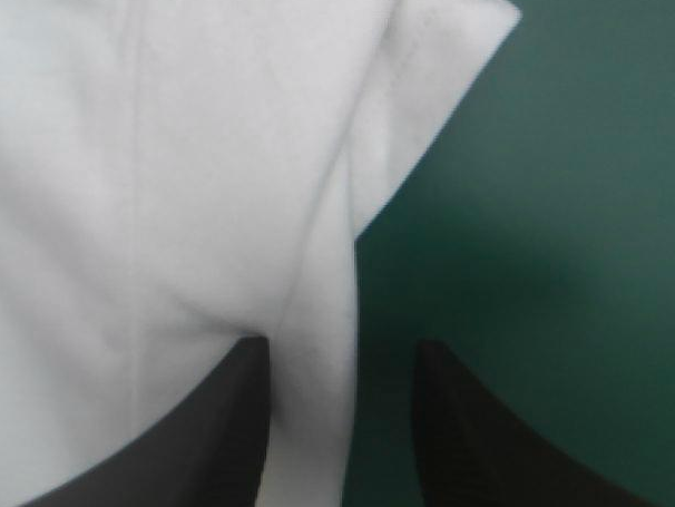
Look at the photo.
Can you tell me the distance from the gripper's fingers to the T-shirt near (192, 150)? Use centimeters. Just the number.
6.0
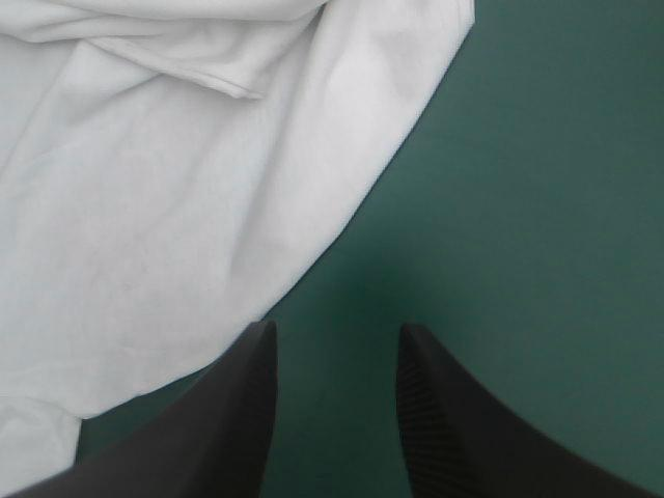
Can you tell me the distance from the gripper's fingers to the cloth near (192, 145)? Use centimeters. Just the number.
16.0
